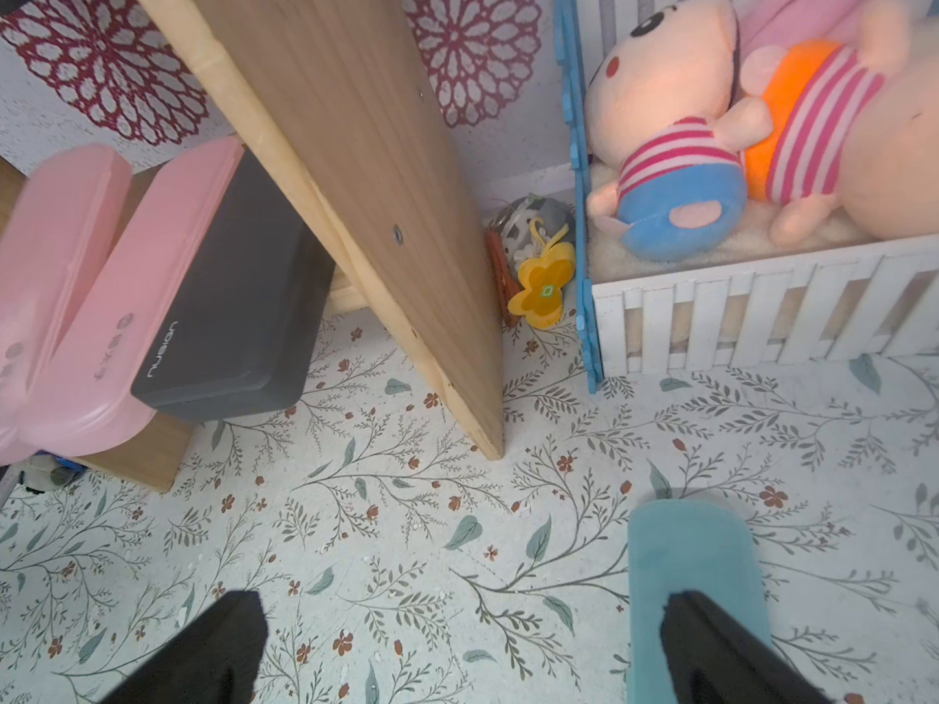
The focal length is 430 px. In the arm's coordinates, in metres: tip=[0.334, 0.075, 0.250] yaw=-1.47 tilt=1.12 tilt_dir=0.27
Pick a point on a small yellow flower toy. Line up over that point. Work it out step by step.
Small yellow flower toy: at (544, 289)
Where the gripper would land: (587, 677)
Error right in the picture ≈ 0.010 m (measured in the arm's xy plane; from this camera angle, the point appears left of the landing spot)
Error up in the picture ≈ 0.274 m
Picture right, in the arm's axes = (cos(yaw), sin(yaw)) = (cos(-1.47), sin(-1.47)) = (0.101, -0.995)
Picture up, in the arm's axes = (-sin(yaw), cos(yaw)) = (0.995, 0.101)
Move = error right × picture right + error up × picture up = 0.010 × (0.101, -0.995) + 0.274 × (0.995, 0.101) = (0.274, 0.018) m
Target = tip + move = (0.334, 0.075) + (0.274, 0.018) = (0.608, 0.093) m
Distance to move = √(0.274² + 0.018²) = 0.275 m
Already lined up (within 0.02 m)? 0.275 ≥ 0.02, so no
